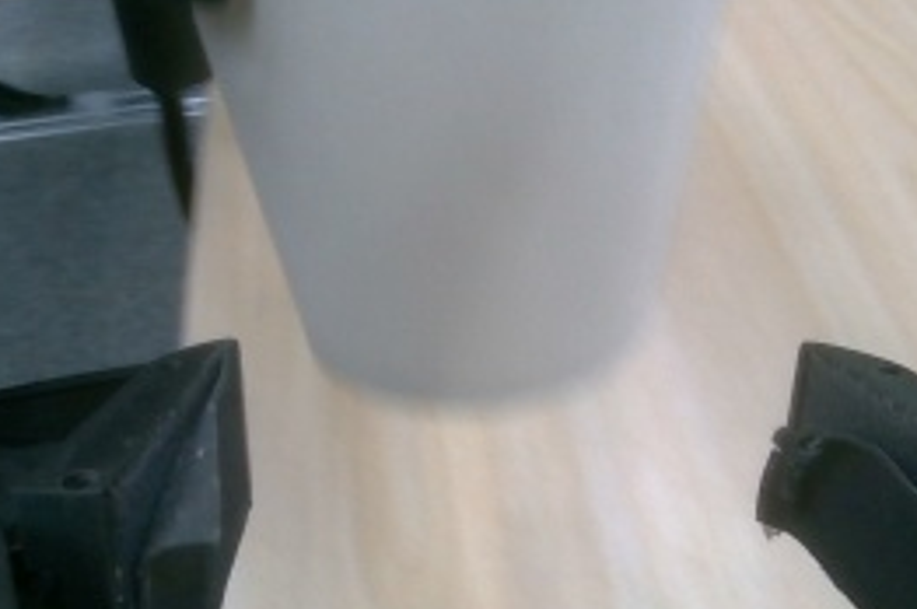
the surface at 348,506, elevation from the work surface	0 mm.
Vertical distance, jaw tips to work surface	89 mm.
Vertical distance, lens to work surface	187 mm.
